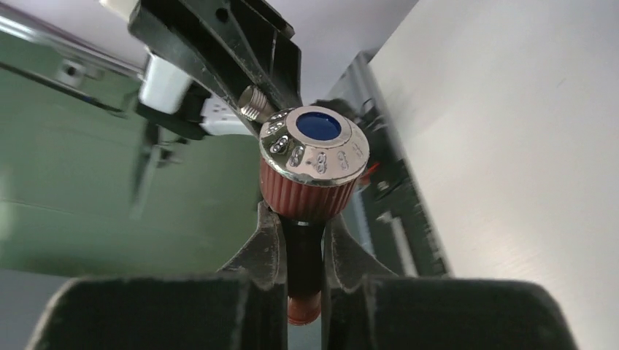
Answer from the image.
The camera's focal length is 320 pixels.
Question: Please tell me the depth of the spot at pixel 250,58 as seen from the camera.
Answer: 190 mm

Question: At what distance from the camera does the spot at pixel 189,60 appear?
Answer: 204 mm

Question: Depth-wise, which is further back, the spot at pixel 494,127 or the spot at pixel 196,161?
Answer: the spot at pixel 196,161

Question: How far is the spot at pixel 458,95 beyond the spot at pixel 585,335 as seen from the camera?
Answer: 198 mm

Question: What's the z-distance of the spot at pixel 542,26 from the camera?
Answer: 384 mm

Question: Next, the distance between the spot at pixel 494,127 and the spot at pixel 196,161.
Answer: 1025 mm

